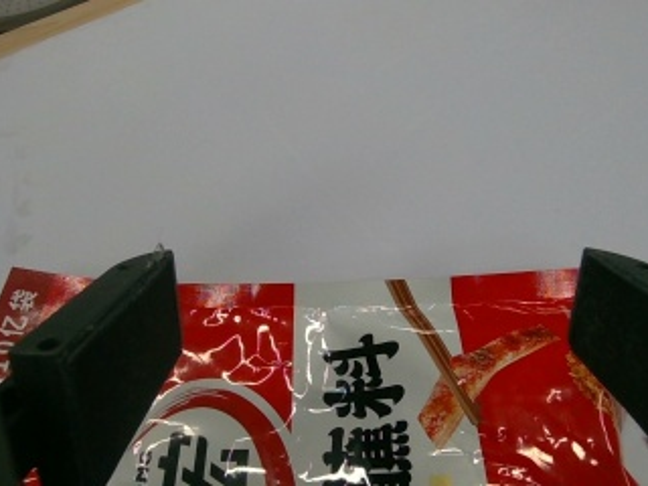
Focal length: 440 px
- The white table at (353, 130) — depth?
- about 0.235 metres
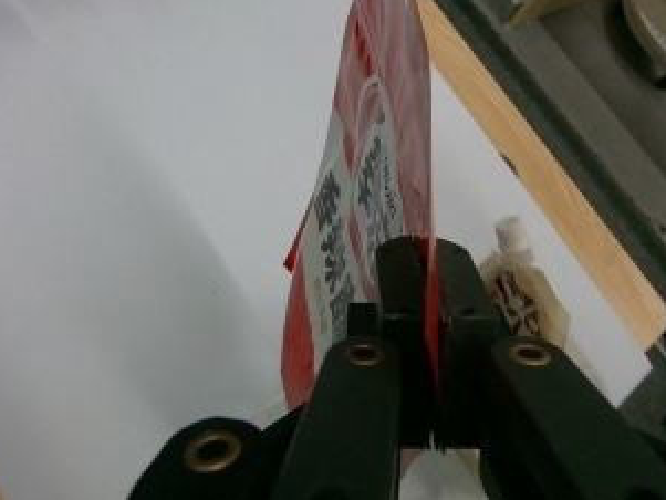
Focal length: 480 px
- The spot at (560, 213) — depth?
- about 0.521 metres
